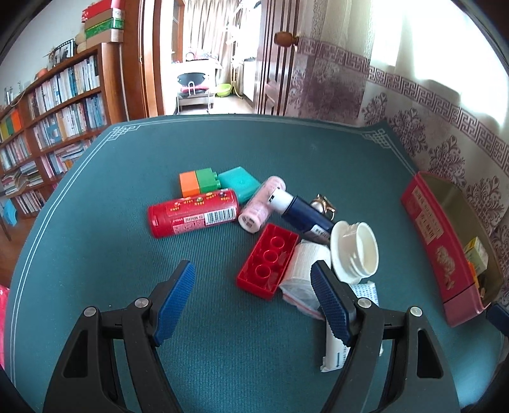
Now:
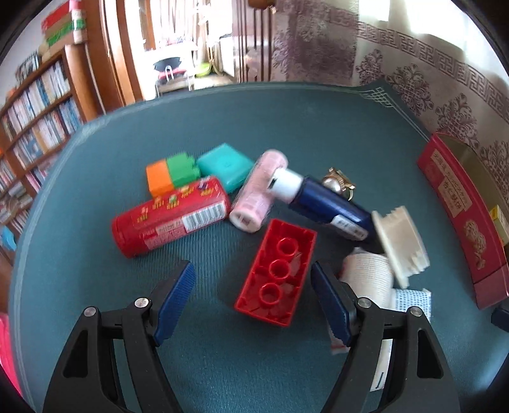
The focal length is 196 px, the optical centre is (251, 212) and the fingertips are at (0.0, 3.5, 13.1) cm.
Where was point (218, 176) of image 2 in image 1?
[234, 189]
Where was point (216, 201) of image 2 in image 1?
[230, 206]
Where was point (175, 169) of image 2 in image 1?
[202, 179]
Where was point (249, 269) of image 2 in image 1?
[248, 256]
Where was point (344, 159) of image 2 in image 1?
[333, 190]
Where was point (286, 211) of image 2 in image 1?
[279, 219]
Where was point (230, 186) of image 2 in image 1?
[241, 198]
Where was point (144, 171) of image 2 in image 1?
[177, 176]
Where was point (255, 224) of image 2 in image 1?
[256, 226]
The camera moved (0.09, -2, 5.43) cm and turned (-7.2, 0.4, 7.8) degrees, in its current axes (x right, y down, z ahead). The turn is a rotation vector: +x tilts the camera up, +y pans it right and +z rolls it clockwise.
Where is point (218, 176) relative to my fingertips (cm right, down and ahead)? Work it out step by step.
Same point in image 1: (234, 189)
Lens distortion: too large to triangulate
Estimated depth ~ 16.6 cm
Right of the camera = (x - centre x) * depth / focal length = (218 - 251) * 16.6 / 196 = -2.8 cm
Down from the camera = (y - centre y) * depth / focal length = (176 - 212) * 16.6 / 196 = -3.0 cm
Offset = (right, down, depth) - fingertips = (-2.8, -3.0, 16.6) - (0.0, 3.5, 13.1) = (-2.8, -6.5, 3.5) cm
If I closed now, would that point be between the fingertips? no
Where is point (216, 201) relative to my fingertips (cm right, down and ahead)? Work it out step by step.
Same point in image 1: (230, 206)
Lens distortion: small
With the camera's turn undone = (230, 206) rotated by (7.2, -0.4, -7.8) degrees = (226, 184)
Parallax in y = 184 - 201 = -17 px
Pixels from centre = 184 - 212 = -28 px
Depth = (focal length * move down - pixels from centre * move ahead) / parallax = (196 * (-2) - (-28) * 5.43) / (-17) = (-392 - (-152.04)) / (-17) = -239.96 / (-17) = 14.1 cm
Right of the camera = (x - centre x) * depth / focal length = (216 - 251) * 14.1 / 196 = -2.5 cm
Down from the camera = (y - centre y) * depth / focal length = (201 - 212) * 14.1 / 196 = -0.8 cm
Offset = (right, down, depth) - fingertips = (-2.5, -0.8, 14.1) - (0.0, 3.5, 13.1) = (-2.5, -4.3, 1.0) cm
If I closed now, would that point be between the fingertips? no
